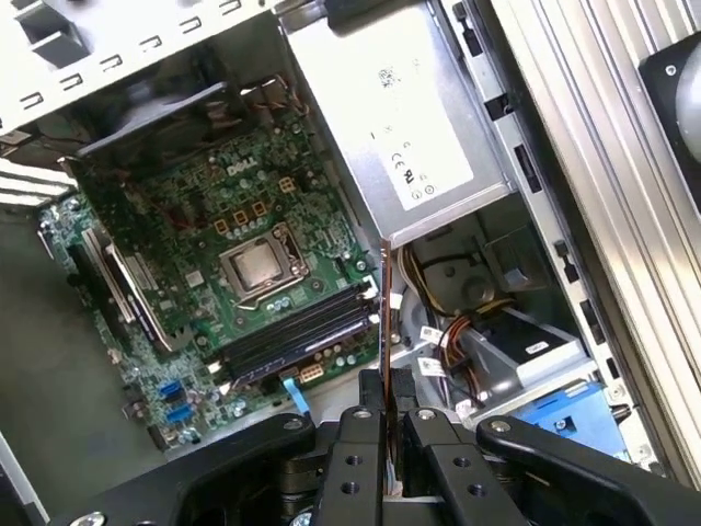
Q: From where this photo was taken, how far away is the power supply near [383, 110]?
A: 24cm
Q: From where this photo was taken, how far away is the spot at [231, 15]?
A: 22cm
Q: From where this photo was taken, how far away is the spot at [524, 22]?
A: 38cm
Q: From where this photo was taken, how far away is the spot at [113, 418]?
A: 36cm
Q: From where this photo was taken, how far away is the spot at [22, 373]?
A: 30cm
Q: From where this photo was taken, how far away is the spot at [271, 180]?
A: 38cm
